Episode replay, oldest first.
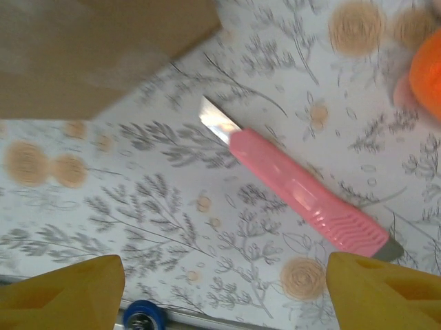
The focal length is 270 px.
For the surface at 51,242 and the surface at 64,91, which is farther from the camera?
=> the surface at 51,242
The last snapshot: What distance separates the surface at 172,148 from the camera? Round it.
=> 22 cm
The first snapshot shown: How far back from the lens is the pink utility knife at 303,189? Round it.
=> 20 cm
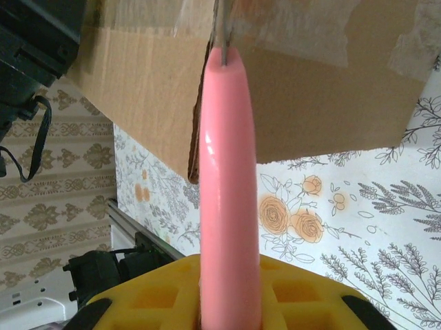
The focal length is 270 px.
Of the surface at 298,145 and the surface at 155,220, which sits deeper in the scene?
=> the surface at 155,220
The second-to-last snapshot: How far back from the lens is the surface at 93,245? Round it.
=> 24 cm
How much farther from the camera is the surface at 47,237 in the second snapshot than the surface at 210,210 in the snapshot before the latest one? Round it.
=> 43 cm
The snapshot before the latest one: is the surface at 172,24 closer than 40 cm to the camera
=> yes
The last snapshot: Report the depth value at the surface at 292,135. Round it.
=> 11 cm
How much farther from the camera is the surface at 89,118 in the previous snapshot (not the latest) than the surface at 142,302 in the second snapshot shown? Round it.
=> 15 cm
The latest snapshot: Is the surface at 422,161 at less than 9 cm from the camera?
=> no
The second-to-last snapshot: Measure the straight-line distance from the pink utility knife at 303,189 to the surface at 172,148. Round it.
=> 11 cm
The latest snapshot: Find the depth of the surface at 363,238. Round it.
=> 21 cm
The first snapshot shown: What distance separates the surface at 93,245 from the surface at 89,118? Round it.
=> 11 cm
